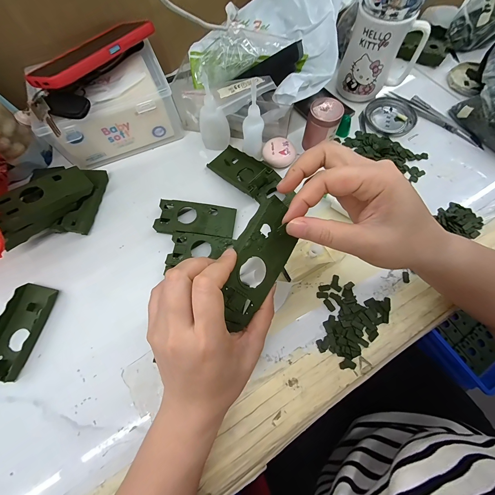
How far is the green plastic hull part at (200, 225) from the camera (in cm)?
33.0
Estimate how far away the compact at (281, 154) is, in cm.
36.4
